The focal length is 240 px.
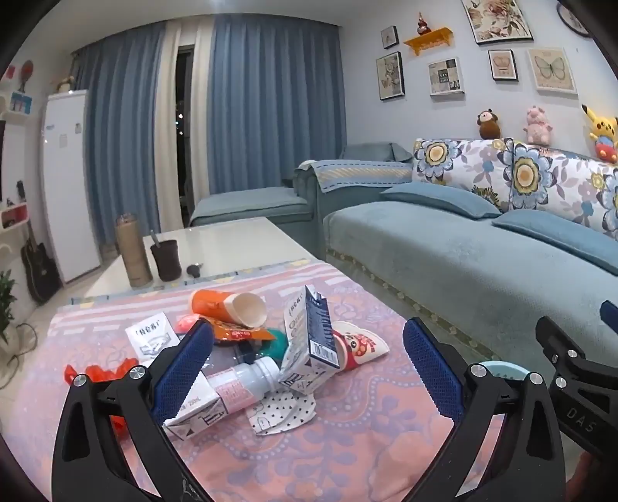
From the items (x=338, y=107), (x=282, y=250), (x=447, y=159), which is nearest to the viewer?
(x=282, y=250)

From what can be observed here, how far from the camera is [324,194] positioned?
1226 mm

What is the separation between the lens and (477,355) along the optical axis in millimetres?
502

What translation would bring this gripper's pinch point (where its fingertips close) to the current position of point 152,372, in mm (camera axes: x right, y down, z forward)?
(-56, 7, -66)

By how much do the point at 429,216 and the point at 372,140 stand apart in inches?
60.58

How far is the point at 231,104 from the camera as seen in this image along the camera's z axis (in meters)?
1.911

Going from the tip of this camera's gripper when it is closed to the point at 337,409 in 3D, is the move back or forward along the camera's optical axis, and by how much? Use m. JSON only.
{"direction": "forward", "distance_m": 0.087}

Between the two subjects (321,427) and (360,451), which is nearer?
(360,451)

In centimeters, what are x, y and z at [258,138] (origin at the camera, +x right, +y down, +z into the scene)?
(-49.9, -115.5, 210.8)

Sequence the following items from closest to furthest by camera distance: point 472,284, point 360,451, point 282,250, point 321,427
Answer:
point 360,451, point 321,427, point 472,284, point 282,250

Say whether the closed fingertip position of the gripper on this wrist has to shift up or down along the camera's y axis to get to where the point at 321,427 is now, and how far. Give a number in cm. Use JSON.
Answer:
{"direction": "down", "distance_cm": 14.0}

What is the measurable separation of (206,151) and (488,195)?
2.267m

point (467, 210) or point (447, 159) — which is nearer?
point (467, 210)

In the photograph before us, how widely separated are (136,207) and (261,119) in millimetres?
1502

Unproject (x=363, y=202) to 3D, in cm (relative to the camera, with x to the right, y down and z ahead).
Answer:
(30.5, -29.7, 129.2)

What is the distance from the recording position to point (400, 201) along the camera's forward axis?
1209 millimetres

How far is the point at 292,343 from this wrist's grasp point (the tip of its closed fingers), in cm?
14.1

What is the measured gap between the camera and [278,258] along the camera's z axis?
64.9cm

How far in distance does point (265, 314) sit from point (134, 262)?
38.1cm

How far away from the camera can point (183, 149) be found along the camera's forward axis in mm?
2038

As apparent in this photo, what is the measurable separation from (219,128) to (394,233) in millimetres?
2009

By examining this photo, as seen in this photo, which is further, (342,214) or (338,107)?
(338,107)

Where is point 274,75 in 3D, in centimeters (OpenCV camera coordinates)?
(-35.6, -186.0, 192.2)

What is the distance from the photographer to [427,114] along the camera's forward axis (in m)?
1.405

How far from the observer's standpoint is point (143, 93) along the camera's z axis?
1.456 m

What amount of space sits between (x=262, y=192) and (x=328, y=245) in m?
0.858

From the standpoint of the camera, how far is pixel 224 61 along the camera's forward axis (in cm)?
167.5
